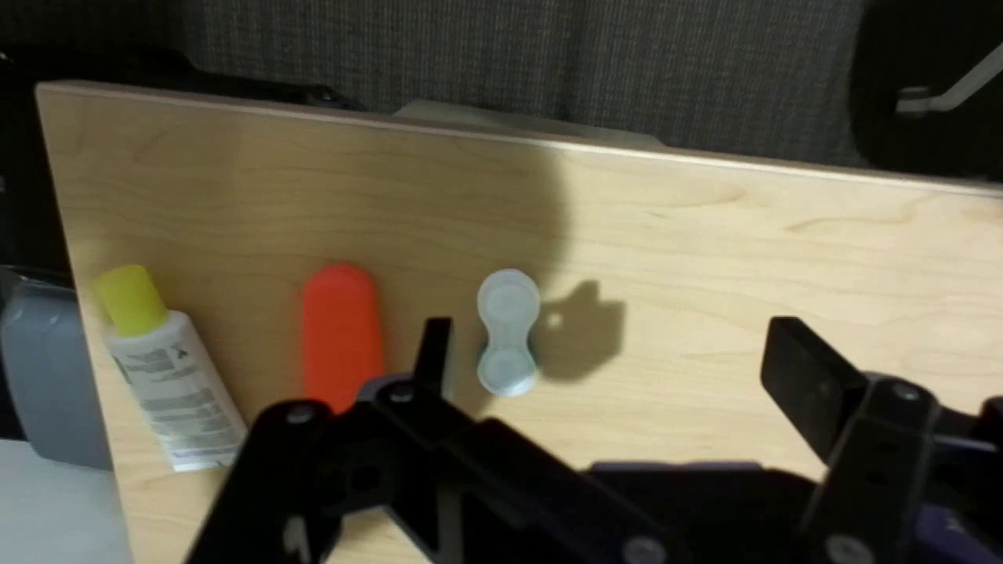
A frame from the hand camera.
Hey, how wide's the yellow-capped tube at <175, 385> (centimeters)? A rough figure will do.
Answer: 4 cm
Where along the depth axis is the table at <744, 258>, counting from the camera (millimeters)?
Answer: 280 mm
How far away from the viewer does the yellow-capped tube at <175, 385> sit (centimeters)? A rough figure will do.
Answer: 28 cm
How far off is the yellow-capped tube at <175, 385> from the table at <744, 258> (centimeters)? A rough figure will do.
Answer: 29 cm
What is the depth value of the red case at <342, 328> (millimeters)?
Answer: 276 mm
